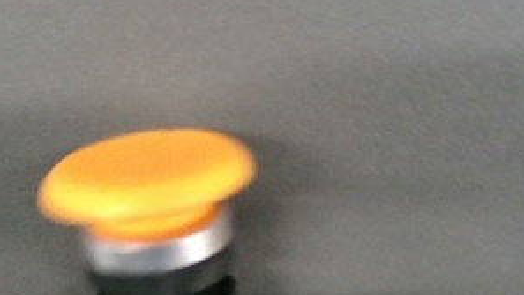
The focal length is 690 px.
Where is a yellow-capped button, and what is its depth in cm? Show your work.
Pixel: (152, 184)
Edge pixels: (41, 185), (246, 185)
Apparent size = 246 - 41 = 205 px
Physical size ≈ 3.9 cm
Distance = focal length · physical size / apparent size = 690 · 3.9 / 205 = 13.1 cm
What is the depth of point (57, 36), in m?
0.14
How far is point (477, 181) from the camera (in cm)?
14.5
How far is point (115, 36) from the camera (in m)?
0.14
